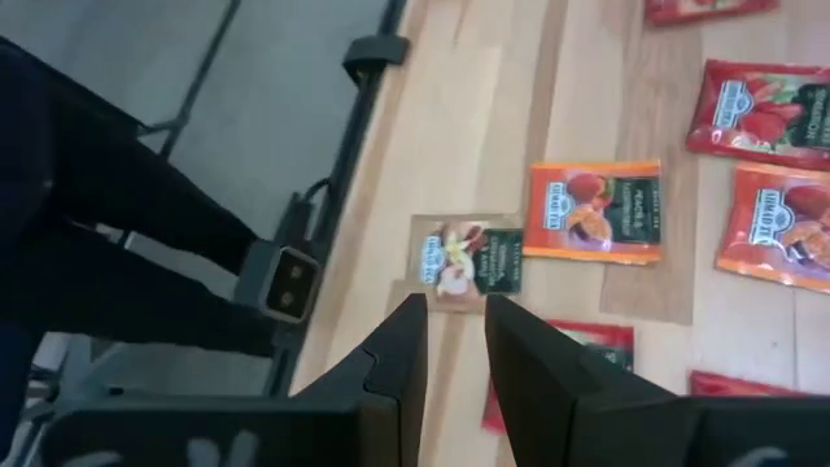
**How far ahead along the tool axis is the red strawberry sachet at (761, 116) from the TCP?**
Approx. 6.1 in.

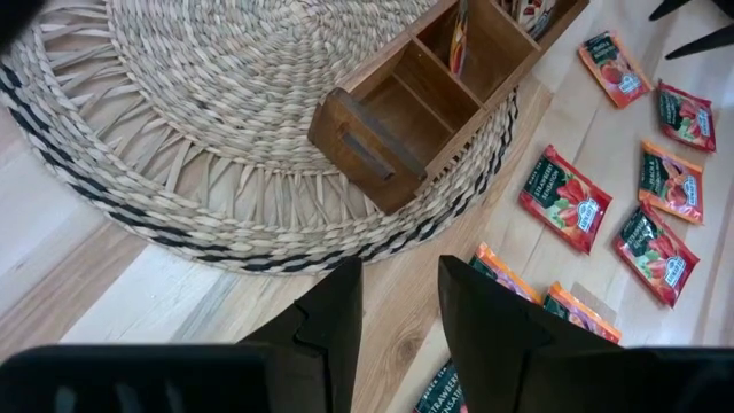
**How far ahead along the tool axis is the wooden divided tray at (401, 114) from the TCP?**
Approx. 7.0 in.

